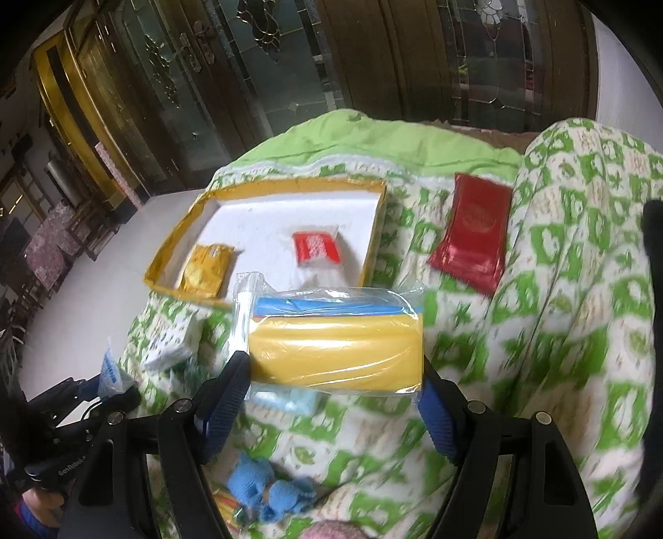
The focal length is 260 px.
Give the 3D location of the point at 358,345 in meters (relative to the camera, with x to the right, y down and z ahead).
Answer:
(0.012, 0.023, 0.098)

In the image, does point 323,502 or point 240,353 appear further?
point 323,502

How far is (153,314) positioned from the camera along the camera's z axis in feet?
0.981

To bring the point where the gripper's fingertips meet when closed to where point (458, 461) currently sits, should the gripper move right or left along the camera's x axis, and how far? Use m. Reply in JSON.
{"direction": "right", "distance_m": 0.037}

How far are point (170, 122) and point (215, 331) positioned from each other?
180.6 cm

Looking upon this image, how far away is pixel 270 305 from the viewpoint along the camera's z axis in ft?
0.384

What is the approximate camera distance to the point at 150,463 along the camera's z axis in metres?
0.149

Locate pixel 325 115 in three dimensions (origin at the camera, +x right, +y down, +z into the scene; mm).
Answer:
(-3, -332, 415)

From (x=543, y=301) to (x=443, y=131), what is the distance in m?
0.331

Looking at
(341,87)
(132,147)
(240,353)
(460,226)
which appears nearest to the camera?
(240,353)

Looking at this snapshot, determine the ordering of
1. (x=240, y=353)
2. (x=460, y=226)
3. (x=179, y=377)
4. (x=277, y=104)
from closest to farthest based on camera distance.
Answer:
(x=240, y=353) < (x=179, y=377) < (x=460, y=226) < (x=277, y=104)

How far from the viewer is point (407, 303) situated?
0.346 feet

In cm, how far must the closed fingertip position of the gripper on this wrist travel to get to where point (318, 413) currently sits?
9.2

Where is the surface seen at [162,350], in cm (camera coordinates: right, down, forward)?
(-17.1, 6.6, 21.7)

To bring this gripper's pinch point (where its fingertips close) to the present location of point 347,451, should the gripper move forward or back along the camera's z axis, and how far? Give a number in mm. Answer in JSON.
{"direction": "forward", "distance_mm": 37}

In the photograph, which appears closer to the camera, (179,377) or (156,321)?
(179,377)

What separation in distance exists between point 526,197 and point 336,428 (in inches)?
11.82

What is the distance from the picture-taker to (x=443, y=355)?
0.193 meters

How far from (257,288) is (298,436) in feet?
0.450

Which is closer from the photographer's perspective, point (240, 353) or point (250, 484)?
point (240, 353)

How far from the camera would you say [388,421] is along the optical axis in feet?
0.569

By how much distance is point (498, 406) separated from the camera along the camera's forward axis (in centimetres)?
12.9

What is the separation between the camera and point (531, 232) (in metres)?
0.162

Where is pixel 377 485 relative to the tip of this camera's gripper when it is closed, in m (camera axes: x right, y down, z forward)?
(0.034, 0.103, 0.006)

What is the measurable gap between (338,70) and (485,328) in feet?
3.409

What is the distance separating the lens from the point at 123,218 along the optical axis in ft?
6.374

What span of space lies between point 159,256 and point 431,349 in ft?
1.195
